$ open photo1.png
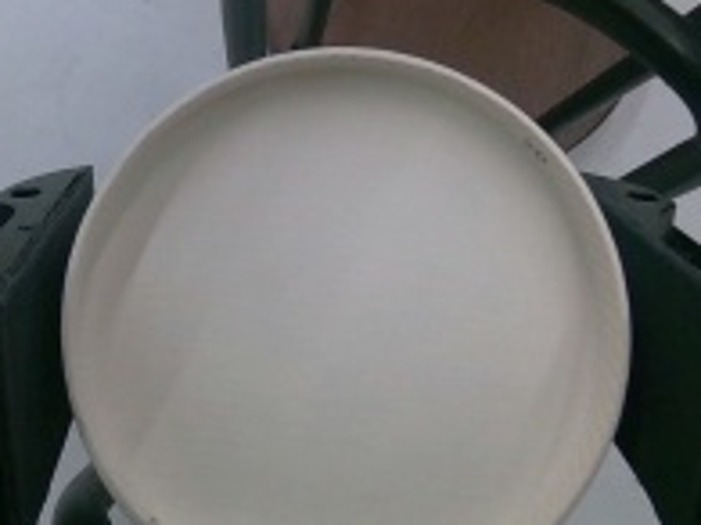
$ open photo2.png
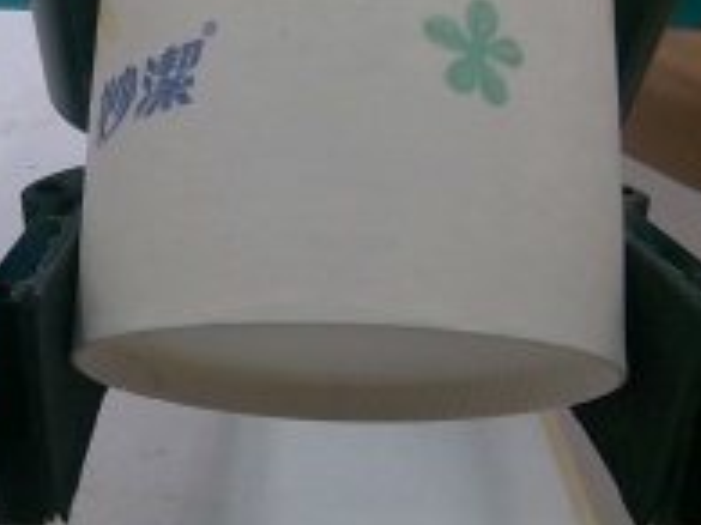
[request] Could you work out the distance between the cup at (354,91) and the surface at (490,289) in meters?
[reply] 0.020
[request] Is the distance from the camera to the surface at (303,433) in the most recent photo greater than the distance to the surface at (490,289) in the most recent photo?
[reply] Yes.
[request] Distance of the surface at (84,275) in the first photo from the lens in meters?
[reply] 0.069
